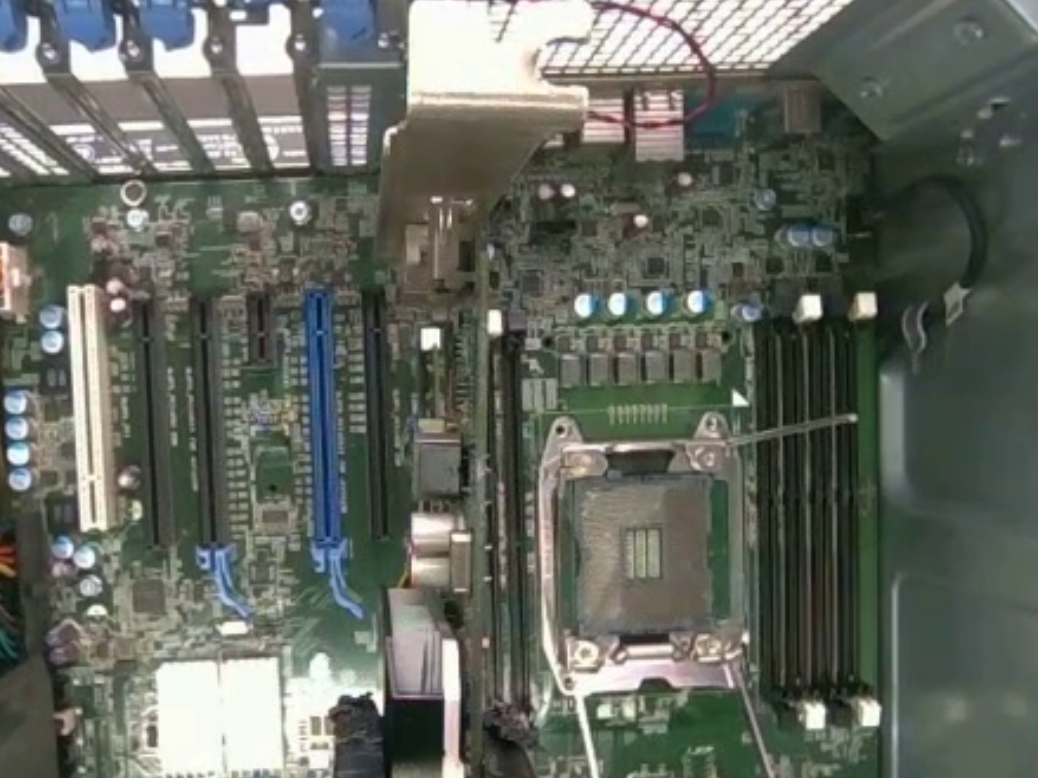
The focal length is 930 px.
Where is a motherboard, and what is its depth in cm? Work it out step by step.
Pixel: (256, 424)
Endpoints: (33, 507), (874, 481)
Size in pixels = sqrt((874 - 33)^2 + (507 - 481)^2) = 841 px
True size ≈ 31.0 cm
Distance from the camera = focal length * true size / size in pixels = 930 * 31.0 / 841 = 34.3 cm
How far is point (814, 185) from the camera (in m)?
0.34
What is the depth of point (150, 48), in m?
0.23
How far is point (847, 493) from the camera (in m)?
0.34
